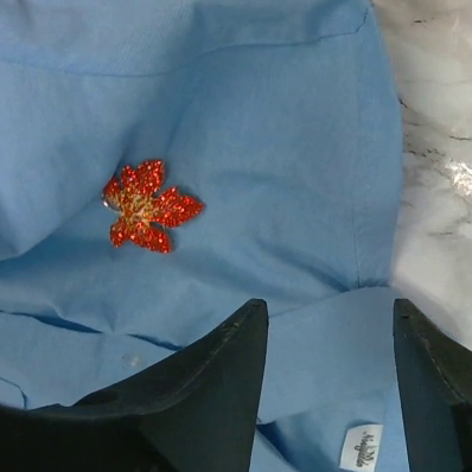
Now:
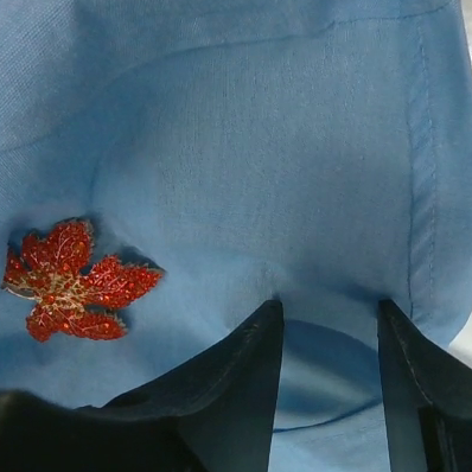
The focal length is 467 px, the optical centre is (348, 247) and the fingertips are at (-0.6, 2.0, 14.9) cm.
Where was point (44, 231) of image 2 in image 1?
[135, 166]
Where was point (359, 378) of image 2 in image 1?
[322, 277]
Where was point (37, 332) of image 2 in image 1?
[115, 238]
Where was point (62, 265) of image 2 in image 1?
[142, 188]
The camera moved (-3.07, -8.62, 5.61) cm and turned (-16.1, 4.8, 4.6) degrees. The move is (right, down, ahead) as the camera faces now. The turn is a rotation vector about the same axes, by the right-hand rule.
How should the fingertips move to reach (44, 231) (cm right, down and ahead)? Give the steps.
Match in image 1: (135, 166)
Lens distortion: small
With the camera's turn undone = (135, 166) rotated by (16.1, -4.8, -4.6) degrees = (50, 35)
Shift in y = 35 - 231 = -196 px
Pixels from centre = 35 - 247 = -212 px
Depth = (focal length * move down - pixels from centre * move ahead) / shift = (467 * (-8.62) - (-212) * 5.61) / (-196) = (-4025.54 - (-1189.32)) / (-196) = -2836.22 / (-196) = 14.5 cm
Right of the camera ≈ -9.6 cm
Down from the camera ≈ -0.5 cm
Offset = (right, down, depth) - fingertips = (-9.6, -0.5, 14.5) - (-0.6, 2.0, 14.9) = (-9.0, -2.5, -0.4) cm
Between the fingers? no
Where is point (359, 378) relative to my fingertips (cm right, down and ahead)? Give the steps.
Match in image 1: (322, 277)
Lens distortion: small
With the camera's turn undone = (322, 277) rotated by (16.1, -4.8, -4.6) degrees = (278, 148)
Shift in y = 148 - 378 = -230 px
Pixels from centre = 148 - 247 = -99 px
Depth = (focal length * move down - pixels from centre * move ahead) / shift = (467 * (-8.62) - (-99) * 5.61) / (-230) = (-4025.54 - (-555.39)) / (-230) = -3470.15 / (-230) = 15.1 cm
Right of the camera = (x - centre x) * depth / focal length = (359 - 348) * 15.1 / 467 = 0.4 cm
Down from the camera = (y - centre y) * depth / focal length = (378 - 247) * 15.1 / 467 = 4.2 cm
Offset = (right, down, depth) - fingertips = (0.4, 4.2, 15.1) - (-0.6, 2.0, 14.9) = (1.0, 2.2, 0.2) cm
Between the fingers? maybe
